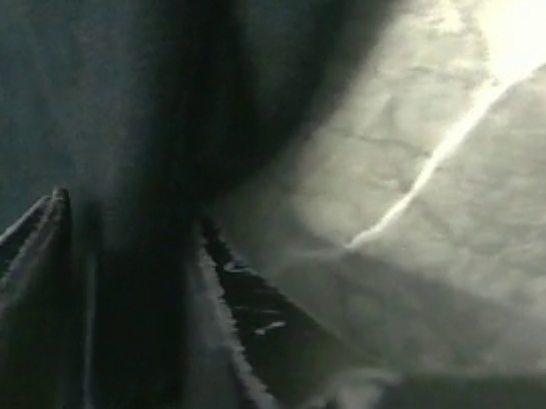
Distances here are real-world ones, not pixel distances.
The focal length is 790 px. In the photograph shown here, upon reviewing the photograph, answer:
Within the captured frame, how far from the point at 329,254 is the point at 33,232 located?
4.6 cm

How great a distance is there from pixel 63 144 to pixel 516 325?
0.090m

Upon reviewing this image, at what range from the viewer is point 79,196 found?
148mm

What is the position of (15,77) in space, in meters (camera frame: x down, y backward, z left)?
(-0.028, -0.167, 0.057)

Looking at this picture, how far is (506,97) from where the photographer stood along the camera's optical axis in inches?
3.88

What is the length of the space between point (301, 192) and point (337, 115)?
0.016 meters

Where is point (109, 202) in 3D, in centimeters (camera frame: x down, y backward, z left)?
(0.0, -13.3, 2.8)

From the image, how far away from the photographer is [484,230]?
10.6 centimetres

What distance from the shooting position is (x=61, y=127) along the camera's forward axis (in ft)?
0.503

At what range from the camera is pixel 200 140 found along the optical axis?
13.2 cm

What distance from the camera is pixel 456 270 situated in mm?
111

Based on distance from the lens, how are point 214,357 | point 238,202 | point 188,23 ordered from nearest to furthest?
point 214,357 < point 188,23 < point 238,202

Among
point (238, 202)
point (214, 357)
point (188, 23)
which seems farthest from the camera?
point (238, 202)

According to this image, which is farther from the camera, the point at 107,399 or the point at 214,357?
the point at 107,399

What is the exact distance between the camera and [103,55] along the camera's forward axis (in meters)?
0.131

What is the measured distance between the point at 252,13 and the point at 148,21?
16 mm

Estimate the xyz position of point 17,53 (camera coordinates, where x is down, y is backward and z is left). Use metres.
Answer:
(-0.032, -0.163, 0.055)

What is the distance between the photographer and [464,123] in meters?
0.104

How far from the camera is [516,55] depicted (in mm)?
96

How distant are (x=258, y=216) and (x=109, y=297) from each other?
0.098ft

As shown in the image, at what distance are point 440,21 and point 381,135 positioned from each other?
19 mm
